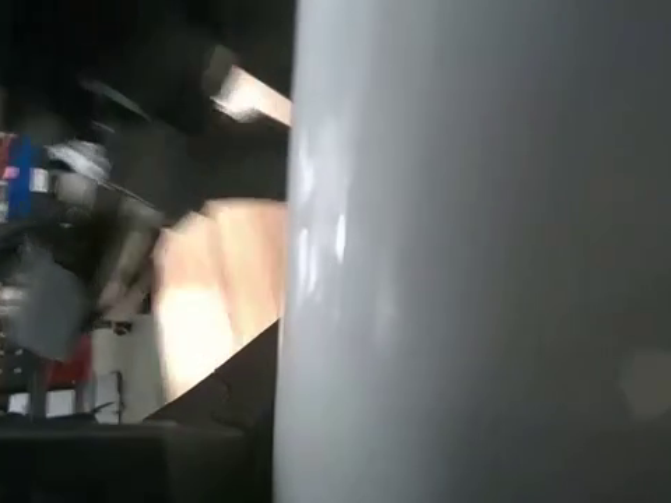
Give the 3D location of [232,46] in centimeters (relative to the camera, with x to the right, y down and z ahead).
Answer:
(-2.8, -5.5, 12.1)

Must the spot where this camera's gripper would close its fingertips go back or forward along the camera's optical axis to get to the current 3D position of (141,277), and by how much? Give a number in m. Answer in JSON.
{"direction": "forward", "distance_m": 0.046}

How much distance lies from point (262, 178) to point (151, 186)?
31 mm

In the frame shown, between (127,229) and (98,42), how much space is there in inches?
2.26

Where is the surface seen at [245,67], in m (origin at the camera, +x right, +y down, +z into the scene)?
(-0.025, -0.052, 0.127)

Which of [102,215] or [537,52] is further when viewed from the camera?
[102,215]

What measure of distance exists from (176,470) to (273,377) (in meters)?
0.04

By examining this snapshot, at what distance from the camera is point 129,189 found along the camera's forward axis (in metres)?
0.13

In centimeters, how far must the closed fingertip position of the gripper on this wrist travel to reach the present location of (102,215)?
9.3

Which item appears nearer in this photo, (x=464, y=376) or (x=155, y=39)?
(x=464, y=376)

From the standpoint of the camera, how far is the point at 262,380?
7.1cm

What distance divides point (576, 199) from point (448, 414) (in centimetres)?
3.0

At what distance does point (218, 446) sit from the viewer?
0.05m

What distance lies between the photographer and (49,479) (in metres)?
0.04

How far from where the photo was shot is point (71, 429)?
35mm

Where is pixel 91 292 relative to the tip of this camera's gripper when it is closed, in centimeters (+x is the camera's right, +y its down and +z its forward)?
(-8.5, -0.6, 3.3)

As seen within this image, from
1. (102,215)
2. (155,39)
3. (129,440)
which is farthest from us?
(102,215)

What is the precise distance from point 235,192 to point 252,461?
3.33 inches

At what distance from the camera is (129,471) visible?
0.116 ft

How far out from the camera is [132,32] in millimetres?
109

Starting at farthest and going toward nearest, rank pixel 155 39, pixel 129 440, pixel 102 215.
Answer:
pixel 102 215
pixel 155 39
pixel 129 440

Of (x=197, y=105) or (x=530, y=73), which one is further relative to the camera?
(x=197, y=105)

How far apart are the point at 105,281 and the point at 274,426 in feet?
0.34

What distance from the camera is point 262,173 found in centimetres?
12.6

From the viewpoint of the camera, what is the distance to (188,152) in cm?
12.3

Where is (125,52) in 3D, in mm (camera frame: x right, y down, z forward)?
(-52, -49, 110)
